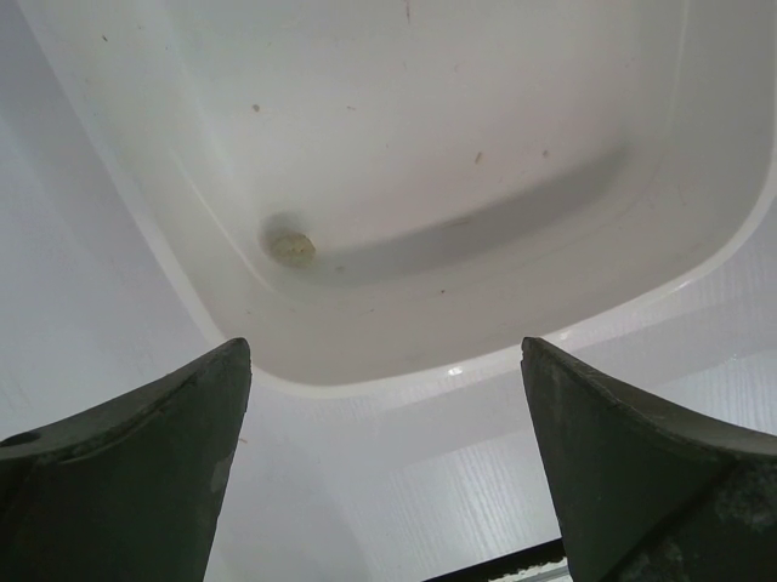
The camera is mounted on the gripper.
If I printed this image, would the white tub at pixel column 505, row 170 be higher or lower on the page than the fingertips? higher
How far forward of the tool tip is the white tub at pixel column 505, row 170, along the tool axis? roughly 14.6 centimetres
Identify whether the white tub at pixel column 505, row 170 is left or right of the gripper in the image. right
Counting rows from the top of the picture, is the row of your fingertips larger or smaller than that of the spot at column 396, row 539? smaller
